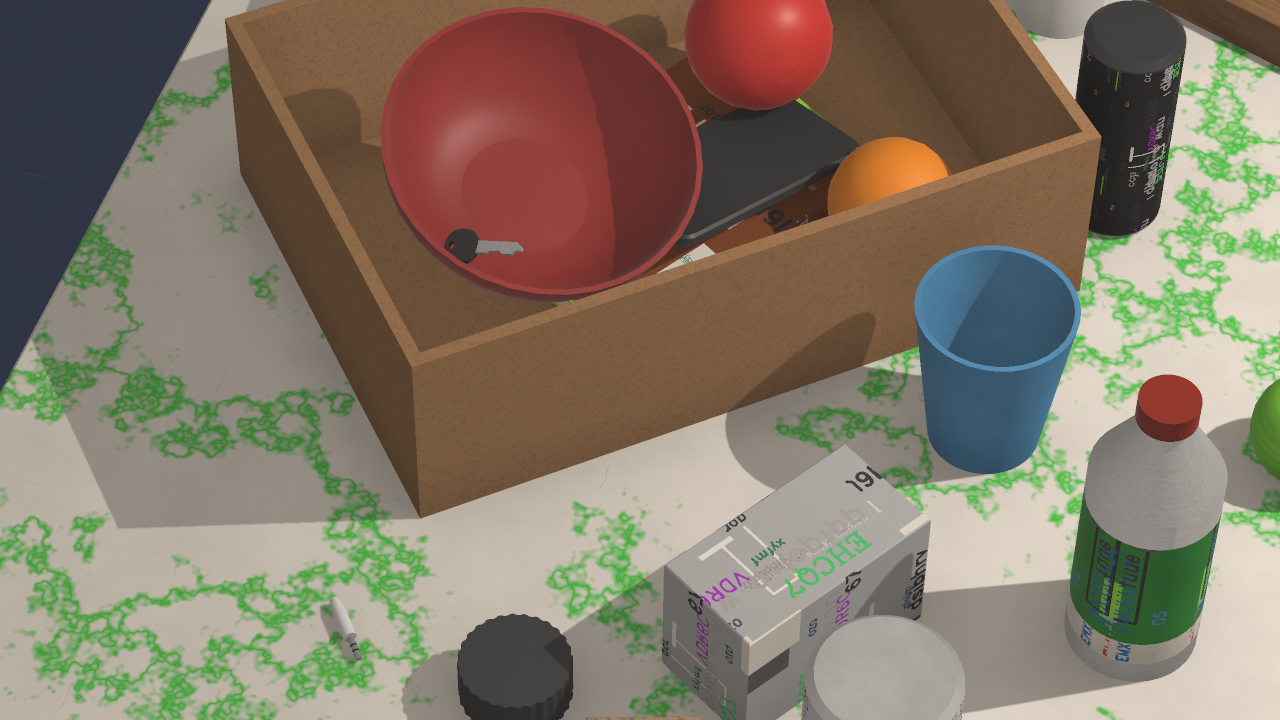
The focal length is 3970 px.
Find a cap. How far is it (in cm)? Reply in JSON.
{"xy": [515, 670], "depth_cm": 192.8}
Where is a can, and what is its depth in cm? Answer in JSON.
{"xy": [1130, 108], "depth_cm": 206.5}
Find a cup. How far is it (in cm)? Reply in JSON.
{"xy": [995, 330], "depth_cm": 204.6}
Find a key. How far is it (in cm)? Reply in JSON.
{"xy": [476, 246], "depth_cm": 201.7}
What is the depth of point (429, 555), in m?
2.00
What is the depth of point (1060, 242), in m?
2.08
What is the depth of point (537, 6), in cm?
216.3
